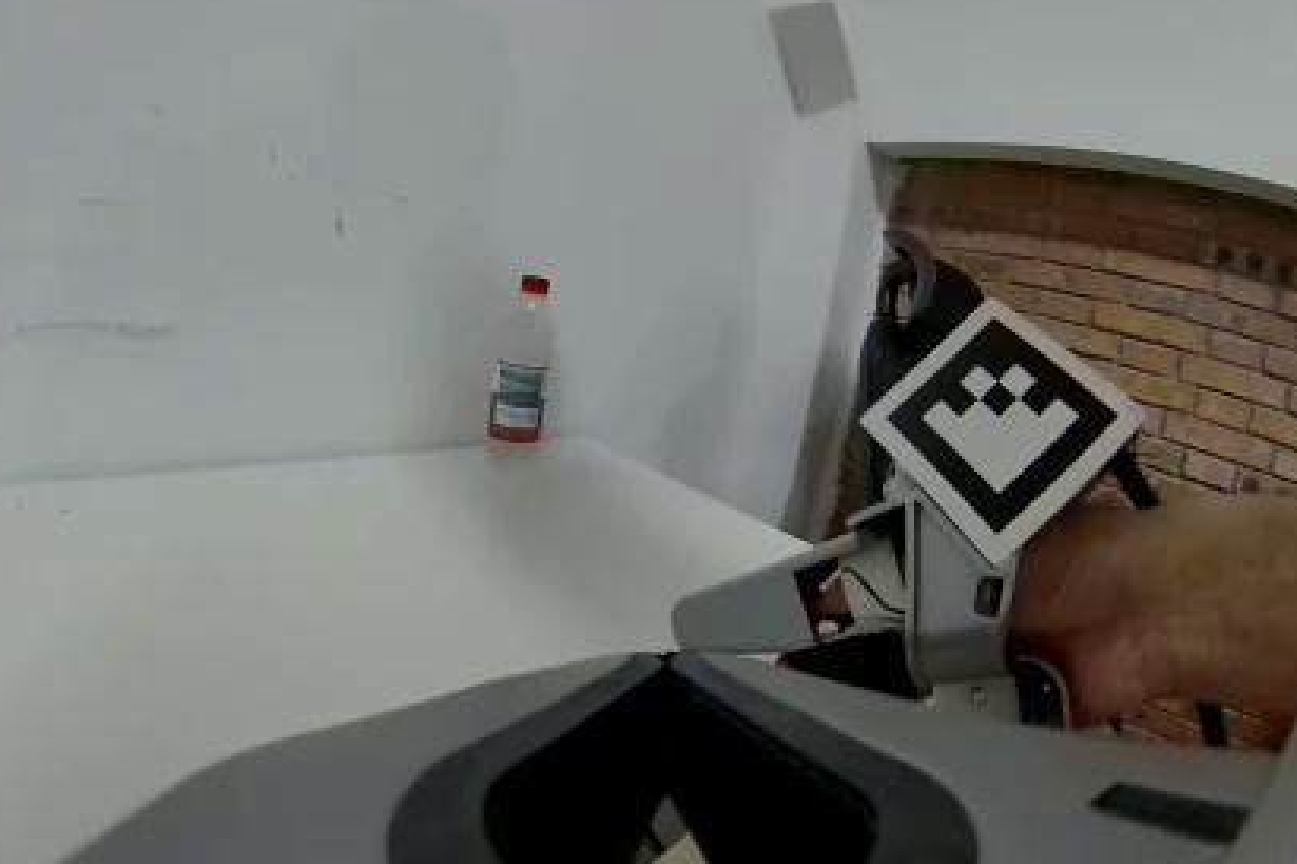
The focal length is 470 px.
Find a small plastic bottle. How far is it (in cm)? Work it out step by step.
Location: (523, 349)
Edges: (513, 446), (534, 276)
Size in pixels = sqrt((534 - 513)^2 + (446 - 276)^2) = 171 px
True size ≈ 20.2 cm
Distance from the camera = focal length * true size / size in pixels = 470 * 20.2 / 171 = 55.5 cm
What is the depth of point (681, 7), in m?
0.699
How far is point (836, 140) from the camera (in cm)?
97.3
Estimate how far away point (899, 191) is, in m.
1.084
